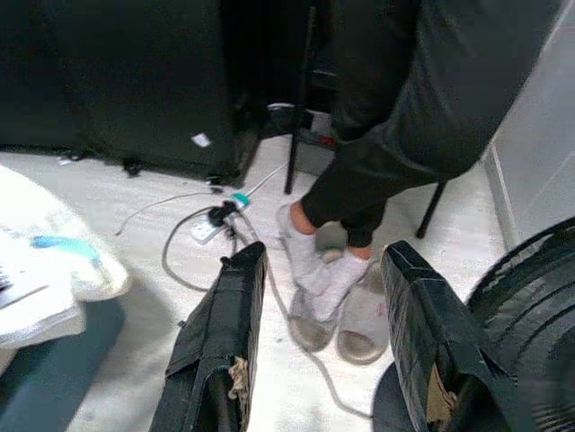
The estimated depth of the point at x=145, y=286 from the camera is 86.2 centimetres.
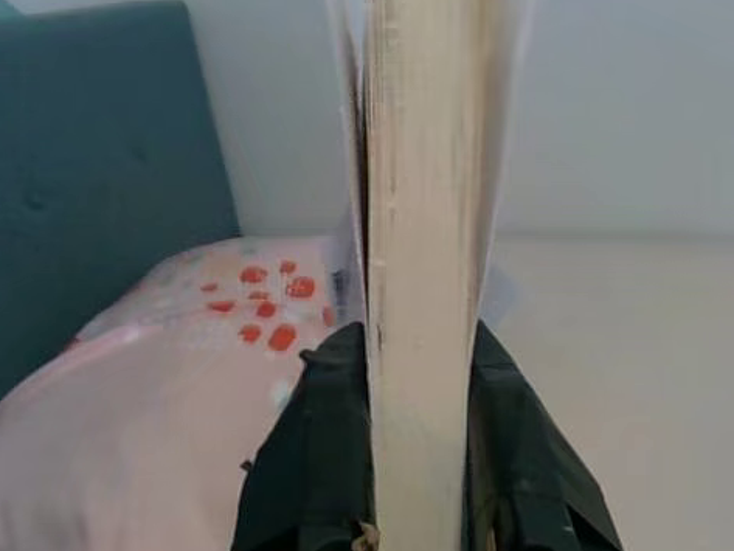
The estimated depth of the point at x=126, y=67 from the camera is 87.4 centimetres.
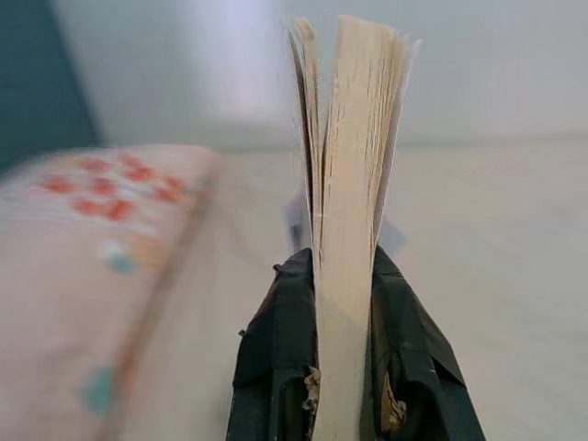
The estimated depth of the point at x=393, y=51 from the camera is 10.0 centimetres.
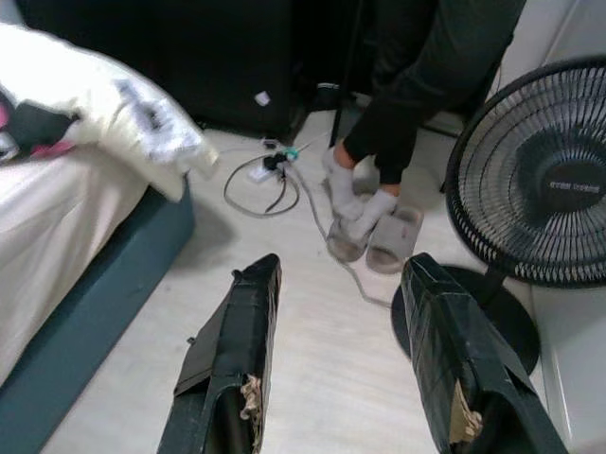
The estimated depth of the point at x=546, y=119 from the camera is 51.1 centimetres.
